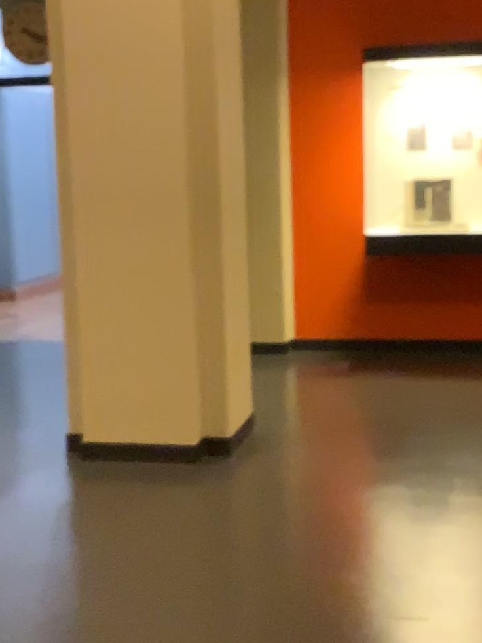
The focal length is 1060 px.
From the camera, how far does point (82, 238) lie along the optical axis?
15.7 feet

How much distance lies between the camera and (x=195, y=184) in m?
4.88

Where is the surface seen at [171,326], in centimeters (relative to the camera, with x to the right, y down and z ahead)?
(-33, 2, 497)

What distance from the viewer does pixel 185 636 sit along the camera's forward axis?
10.6 feet

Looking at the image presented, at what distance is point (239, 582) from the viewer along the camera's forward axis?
3.61 m

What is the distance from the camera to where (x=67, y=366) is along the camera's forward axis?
495 cm

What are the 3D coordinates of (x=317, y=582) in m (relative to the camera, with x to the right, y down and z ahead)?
(0.26, 0.87, 3.59)

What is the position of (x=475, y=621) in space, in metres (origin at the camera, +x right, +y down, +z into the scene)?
(0.71, 0.91, 3.26)

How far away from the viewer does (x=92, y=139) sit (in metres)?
4.72

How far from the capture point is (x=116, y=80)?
4.71 metres

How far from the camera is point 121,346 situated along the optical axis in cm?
494

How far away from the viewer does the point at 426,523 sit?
4.07 m
